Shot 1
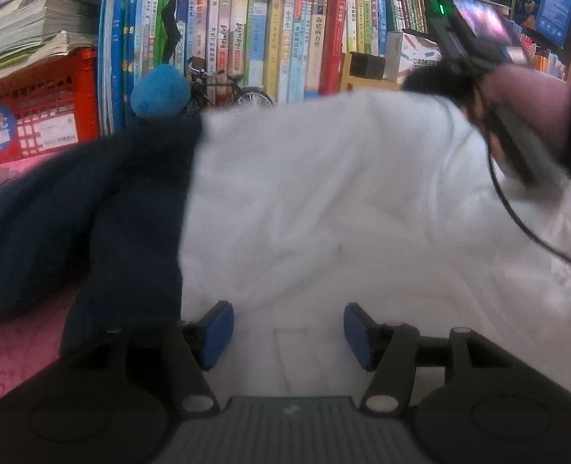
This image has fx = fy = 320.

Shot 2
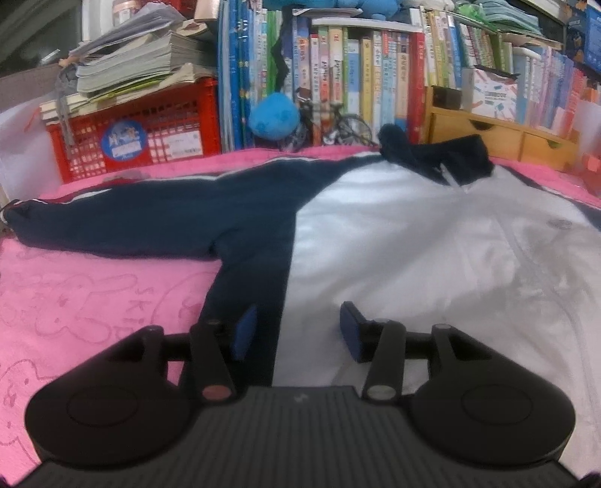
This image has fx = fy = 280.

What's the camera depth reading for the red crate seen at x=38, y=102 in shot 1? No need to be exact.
30 centimetres
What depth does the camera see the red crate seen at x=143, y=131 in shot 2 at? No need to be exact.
40 centimetres
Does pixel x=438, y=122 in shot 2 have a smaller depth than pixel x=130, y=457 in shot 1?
no
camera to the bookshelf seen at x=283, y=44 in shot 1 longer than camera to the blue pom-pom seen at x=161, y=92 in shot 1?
yes
